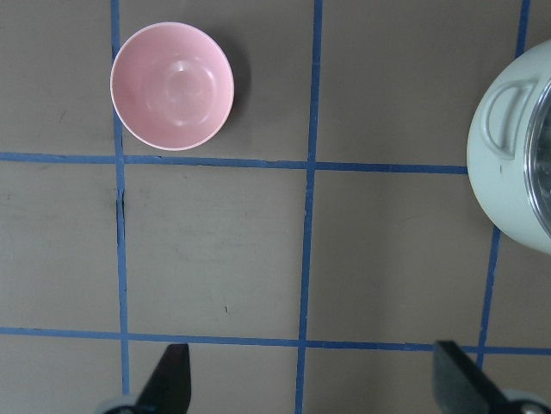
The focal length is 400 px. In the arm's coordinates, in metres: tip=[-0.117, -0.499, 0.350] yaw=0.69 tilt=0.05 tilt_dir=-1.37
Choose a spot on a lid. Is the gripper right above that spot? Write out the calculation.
Lid: pixel (538, 140)
Going straight down, the gripper lands at: (294, 211)
Offset right in the image ≈ 0.221 m
Offset up in the image ≈ 0.086 m
Image right, in the arm's axes = (cos(yaw), sin(yaw)) = (cos(0.69), sin(0.69)) = (0.771, 0.637)
Image up, in the arm's axes = (-sin(yaw), cos(yaw)) = (-0.637, 0.771)
Move = offset right × image right + offset up × image up = 0.221 × (0.771, 0.637) + 0.086 × (-0.637, 0.771) = (0.116, 0.207) m
Goal = tip + move = (-0.117, -0.499) + (0.116, 0.207) = (-0.001, -0.292) m
Length of the move = √(0.116² + 0.207²) = 0.237 m
Lined up (within 0.02 m)? 0.237 ≥ 0.02, so no
